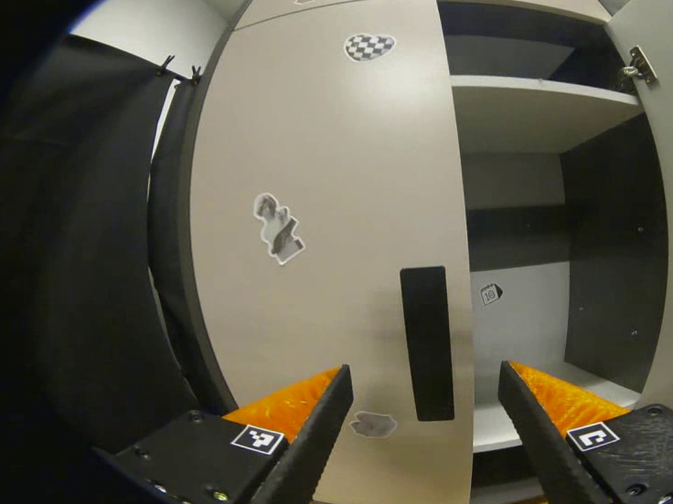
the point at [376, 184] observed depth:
8.4 in
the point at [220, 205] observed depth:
9.7 in
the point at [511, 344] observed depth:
18.1 in
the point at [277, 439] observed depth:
3.1 in
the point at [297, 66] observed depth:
8.9 in
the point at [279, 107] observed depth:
9.0 in
